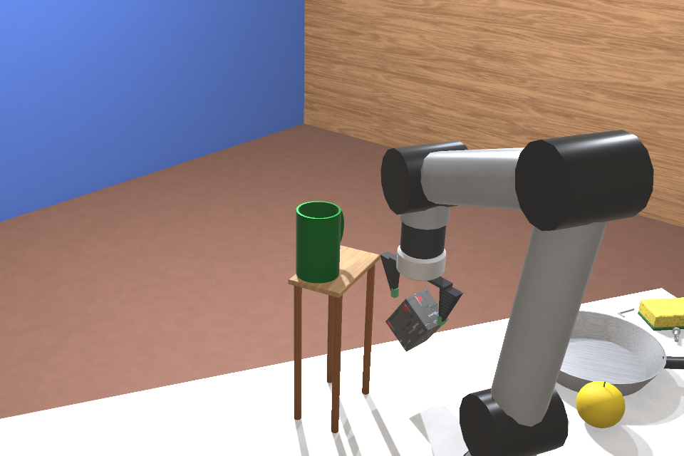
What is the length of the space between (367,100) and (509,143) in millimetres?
1032

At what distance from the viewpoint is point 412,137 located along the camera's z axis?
16.320 ft

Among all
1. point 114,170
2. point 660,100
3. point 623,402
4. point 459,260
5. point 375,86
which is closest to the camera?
point 623,402

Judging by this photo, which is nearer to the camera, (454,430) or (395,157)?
(395,157)

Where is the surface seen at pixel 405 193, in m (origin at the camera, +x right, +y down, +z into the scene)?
(0.093, -0.051, 1.161)

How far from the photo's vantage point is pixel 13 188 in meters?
3.91

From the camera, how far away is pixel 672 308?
5.146 feet

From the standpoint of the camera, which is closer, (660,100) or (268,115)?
(660,100)

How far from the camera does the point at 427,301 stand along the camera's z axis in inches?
51.46

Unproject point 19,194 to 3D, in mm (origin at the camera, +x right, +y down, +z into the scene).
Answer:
(-1614, -166, 3948)

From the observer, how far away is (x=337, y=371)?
1.20 metres

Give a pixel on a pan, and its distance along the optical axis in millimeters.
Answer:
(613,354), 1467 millimeters

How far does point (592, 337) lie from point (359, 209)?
268.9 centimetres

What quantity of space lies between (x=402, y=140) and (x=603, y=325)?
11.793 feet

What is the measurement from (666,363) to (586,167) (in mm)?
707

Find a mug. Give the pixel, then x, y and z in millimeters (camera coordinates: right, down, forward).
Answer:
[318, 241], at (-33, 19, 1129)

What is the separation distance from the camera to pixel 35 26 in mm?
3762

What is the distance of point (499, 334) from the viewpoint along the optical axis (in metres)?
1.53

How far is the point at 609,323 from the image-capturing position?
1512mm
